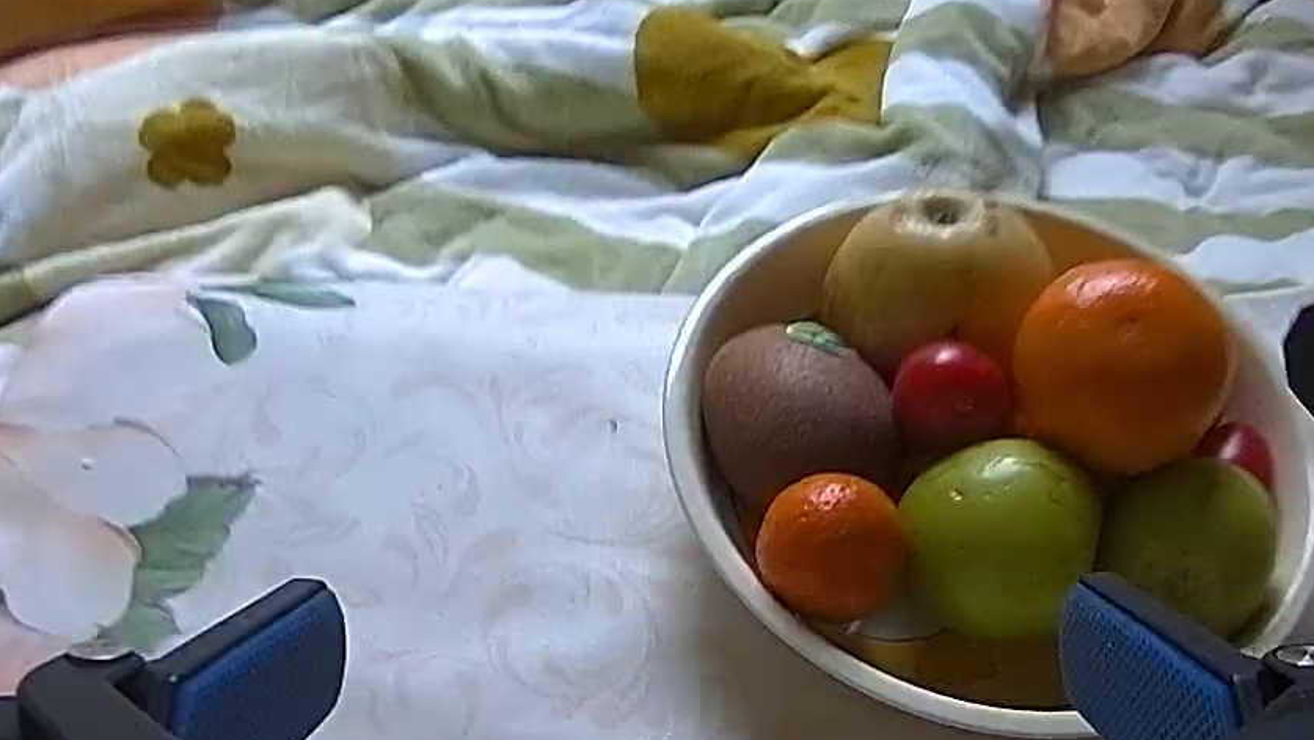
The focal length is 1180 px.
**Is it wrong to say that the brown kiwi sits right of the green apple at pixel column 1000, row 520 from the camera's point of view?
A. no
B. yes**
B.

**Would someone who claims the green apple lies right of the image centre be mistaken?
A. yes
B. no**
B.

